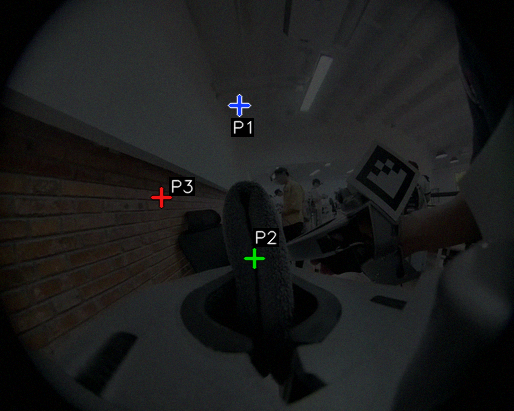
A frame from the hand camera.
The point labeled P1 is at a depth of 2.0 meters.
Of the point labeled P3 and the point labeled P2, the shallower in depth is the point labeled P2.
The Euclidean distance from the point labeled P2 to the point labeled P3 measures 0.8 meters.
